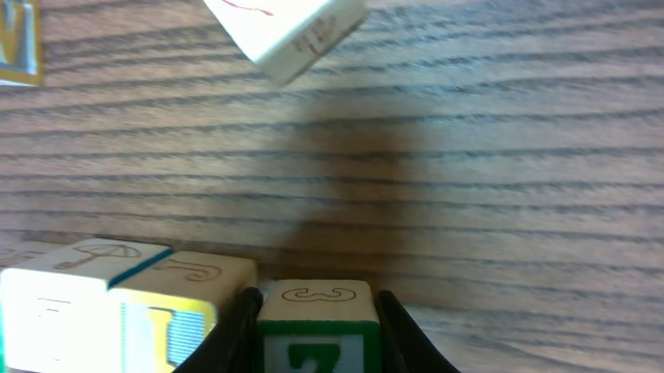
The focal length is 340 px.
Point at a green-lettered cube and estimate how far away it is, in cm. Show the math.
Pixel: (319, 326)
Edge pixels: (258, 326), (379, 326)
Apparent size = 379 - 258 = 121 px
True size ≈ 2.7 cm
Distance = focal length × true size / apparent size = 340 × 2.7 / 121 = 7.6 cm
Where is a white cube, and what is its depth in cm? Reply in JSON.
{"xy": [60, 320], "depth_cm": 8.8}
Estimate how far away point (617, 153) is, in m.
0.093
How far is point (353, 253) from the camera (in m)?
0.106
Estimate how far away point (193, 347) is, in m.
0.083
